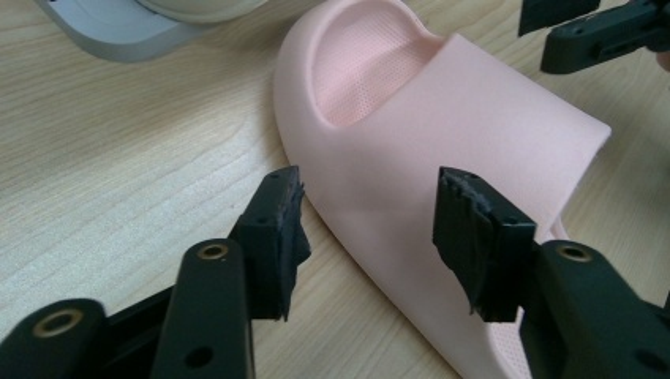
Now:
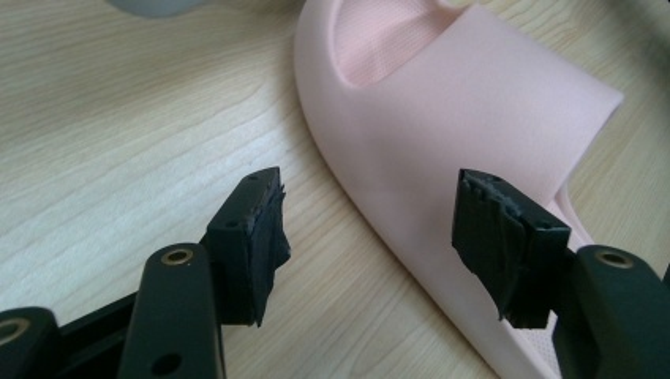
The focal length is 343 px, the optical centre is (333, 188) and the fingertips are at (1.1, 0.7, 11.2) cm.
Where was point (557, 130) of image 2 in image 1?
[542, 170]
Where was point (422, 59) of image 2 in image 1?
[406, 94]
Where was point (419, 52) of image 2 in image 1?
[403, 87]
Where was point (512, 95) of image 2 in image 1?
[496, 133]
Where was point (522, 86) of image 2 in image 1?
[505, 123]
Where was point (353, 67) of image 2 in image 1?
[333, 104]
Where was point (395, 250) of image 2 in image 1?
[382, 287]
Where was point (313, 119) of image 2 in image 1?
[294, 158]
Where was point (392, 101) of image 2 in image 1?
[374, 142]
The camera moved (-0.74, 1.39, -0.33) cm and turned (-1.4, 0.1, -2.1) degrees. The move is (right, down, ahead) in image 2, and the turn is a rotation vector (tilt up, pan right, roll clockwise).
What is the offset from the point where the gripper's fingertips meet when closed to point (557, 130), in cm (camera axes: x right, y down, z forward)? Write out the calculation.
In image 1: (542, 170)
Lens distortion: small
Without the rotation = (542, 170) rotated by (1.4, -0.1, 2.1) degrees = (542, 169)
Shift in y = 169 - 130 = 39 px
Pixels from centre = 169 - 188 = -19 px
Depth = (focal length · move down - pixels from centre · move ahead) / shift = (343 · 1.39 - (-19) · (-0.33)) / 39 = (476.77 - 6.27) / 39 = 470.5 / 39 = 12.1 cm
Right of the camera = (x - centre x) · depth / focal length = (557 - 333) · 12.1 / 343 = 7.9 cm
Down from the camera = (y - centre y) · depth / focal length = (130 - 188) · 12.1 / 343 = -2.0 cm
From the fingertips = (right, down, depth) - fingertips = (7.9, -2.0, 12.1) - (1.1, 0.7, 11.2) = (6.8, -2.7, 0.9) cm
Would the fingertips close on that exact spot? no
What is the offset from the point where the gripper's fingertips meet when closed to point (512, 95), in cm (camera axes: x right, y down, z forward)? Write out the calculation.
In image 1: (496, 133)
Lens distortion: small
Without the rotation = (496, 133) rotated by (1.4, -0.1, 2.1) degrees = (498, 130)
Shift in y = 130 - 95 = 35 px
Pixels from centre = 130 - 188 = -58 px
Depth = (focal length · move down - pixels from centre · move ahead) / shift = (343 · 1.39 - (-58) · (-0.33)) / 35 = (476.77 - 19.14) / 35 = 457.63 / 35 = 13.1 cm
Right of the camera = (x - centre x) · depth / focal length = (512 - 333) · 13.1 / 343 = 6.8 cm
Down from the camera = (y - centre y) · depth / focal length = (95 - 188) · 13.1 / 343 = -3.6 cm
From the fingertips = (right, down, depth) - fingertips = (6.8, -3.6, 13.1) - (1.1, 0.7, 11.2) = (5.7, -4.3, 1.9) cm
Would the fingertips close on that exact spot? no
